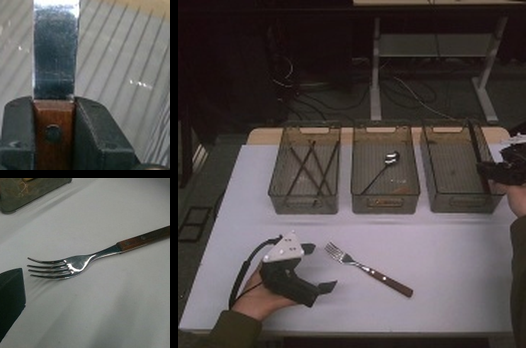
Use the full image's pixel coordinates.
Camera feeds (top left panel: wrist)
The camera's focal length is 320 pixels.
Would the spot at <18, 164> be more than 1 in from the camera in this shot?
Yes
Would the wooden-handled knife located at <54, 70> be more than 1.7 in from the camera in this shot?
Yes
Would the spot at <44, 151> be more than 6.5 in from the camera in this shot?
No
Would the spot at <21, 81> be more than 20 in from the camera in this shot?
No
